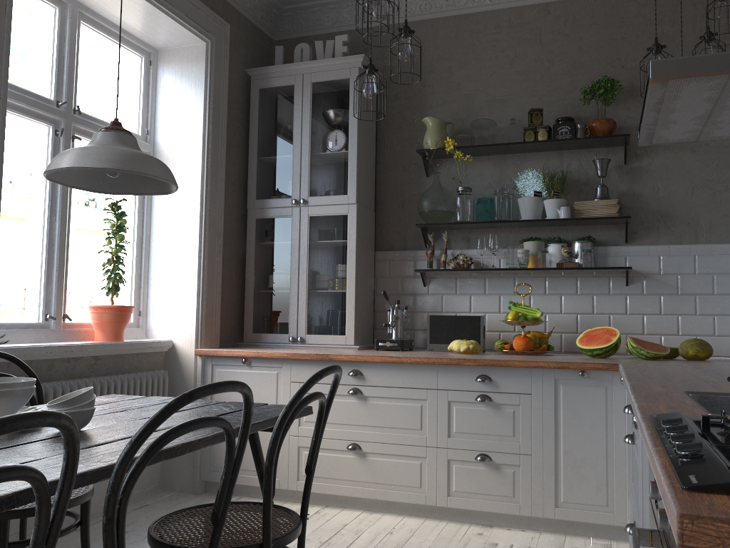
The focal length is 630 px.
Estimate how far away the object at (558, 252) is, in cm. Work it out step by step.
Endpoints: (556, 236), (556, 266)
Actual span: about 19.0 cm
Apparent span = 266 - 236 = 30 px
Distance = focal length * actual span / apparent span = 630 * 19.0 / 30 = 399.0 cm
